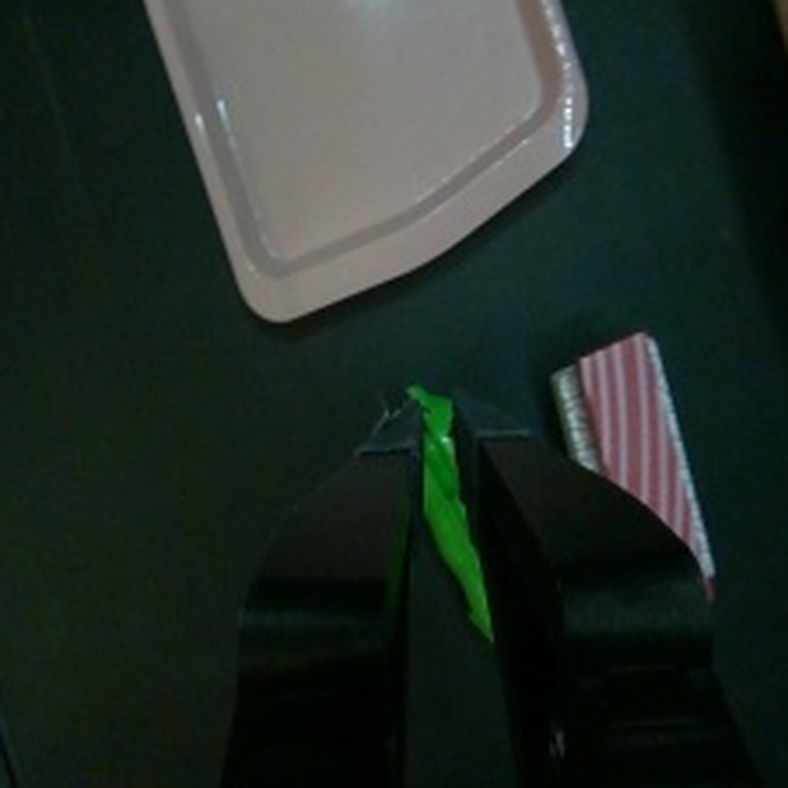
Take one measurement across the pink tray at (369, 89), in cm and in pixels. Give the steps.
Physical span ≈ 16.3 cm
Edge pixels: (186, 123), (559, 3)
Apparent span = √((559 - 186)² + (123 - 3)²) = 392 px
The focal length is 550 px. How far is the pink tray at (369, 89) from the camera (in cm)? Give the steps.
Depth = focal length × physical span / apparent span = 550 × 16.3 / 392 = 22.9 cm
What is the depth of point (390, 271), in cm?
22.5
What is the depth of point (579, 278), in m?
0.230
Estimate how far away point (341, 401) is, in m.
0.236
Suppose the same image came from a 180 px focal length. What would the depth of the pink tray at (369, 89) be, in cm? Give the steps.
Depth = focal length × physical span / apparent span = 180 × 16.3 / 392 = 7.5 cm
